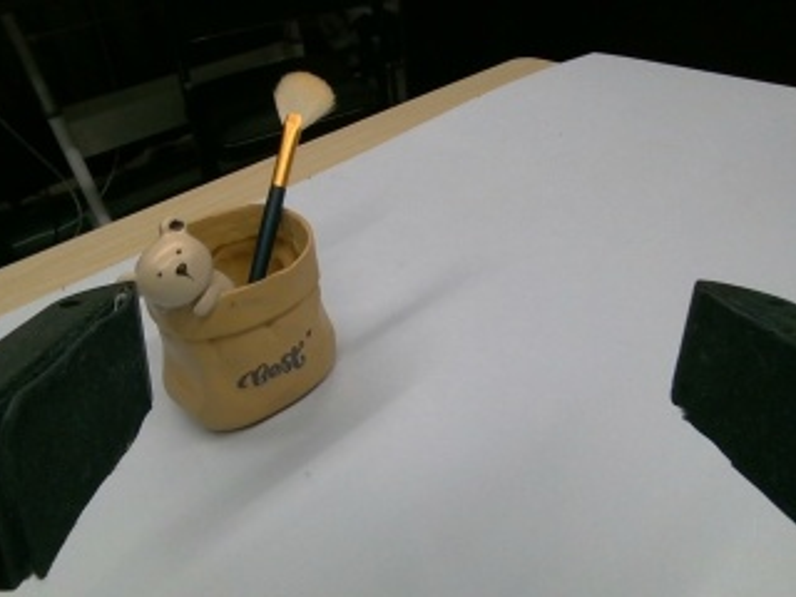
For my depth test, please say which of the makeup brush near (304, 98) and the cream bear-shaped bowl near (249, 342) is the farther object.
the makeup brush
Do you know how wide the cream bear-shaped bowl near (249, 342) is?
approximately 67 millimetres
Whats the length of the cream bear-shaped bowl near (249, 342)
approximately 98 millimetres
